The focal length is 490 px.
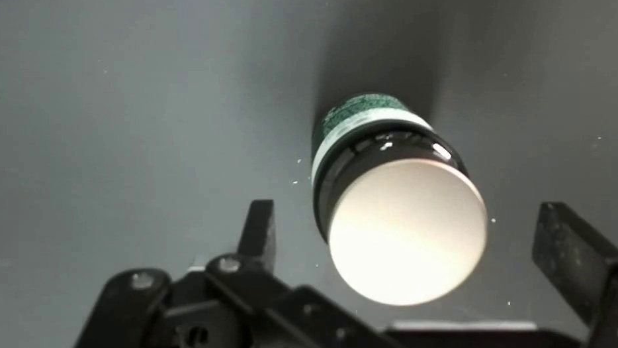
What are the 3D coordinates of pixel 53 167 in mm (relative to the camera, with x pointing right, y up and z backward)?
(-145, 4, -279)

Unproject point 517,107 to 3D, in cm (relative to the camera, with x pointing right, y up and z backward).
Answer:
(11.7, 3.7, -27.0)

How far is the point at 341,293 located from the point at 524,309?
119 millimetres

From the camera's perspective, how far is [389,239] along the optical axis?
0.543 feet

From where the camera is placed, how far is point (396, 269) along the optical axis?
0.555 feet

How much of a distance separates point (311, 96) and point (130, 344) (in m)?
0.195

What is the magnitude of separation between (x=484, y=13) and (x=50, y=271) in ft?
0.959

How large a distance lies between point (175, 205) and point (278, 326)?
21.2 centimetres

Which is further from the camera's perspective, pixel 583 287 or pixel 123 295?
pixel 583 287

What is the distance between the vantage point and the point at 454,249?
167 millimetres

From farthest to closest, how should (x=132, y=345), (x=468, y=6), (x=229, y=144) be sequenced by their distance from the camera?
(x=229, y=144) → (x=468, y=6) → (x=132, y=345)

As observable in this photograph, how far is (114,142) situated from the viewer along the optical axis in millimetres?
275

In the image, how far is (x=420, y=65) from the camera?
0.262 metres

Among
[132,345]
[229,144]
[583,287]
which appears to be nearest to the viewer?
[132,345]

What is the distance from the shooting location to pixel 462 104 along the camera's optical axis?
269 mm

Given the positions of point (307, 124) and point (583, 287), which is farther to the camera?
point (307, 124)

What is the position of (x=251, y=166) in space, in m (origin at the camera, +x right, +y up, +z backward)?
(-0.033, 0.005, -0.280)

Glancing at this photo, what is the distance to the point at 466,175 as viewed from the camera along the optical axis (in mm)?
169

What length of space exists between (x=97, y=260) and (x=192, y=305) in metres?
0.215

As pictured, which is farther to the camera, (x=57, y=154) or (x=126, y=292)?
(x=57, y=154)

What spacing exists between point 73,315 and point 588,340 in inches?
12.08

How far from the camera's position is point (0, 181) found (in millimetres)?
282

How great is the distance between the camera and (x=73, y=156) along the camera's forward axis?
0.908 feet
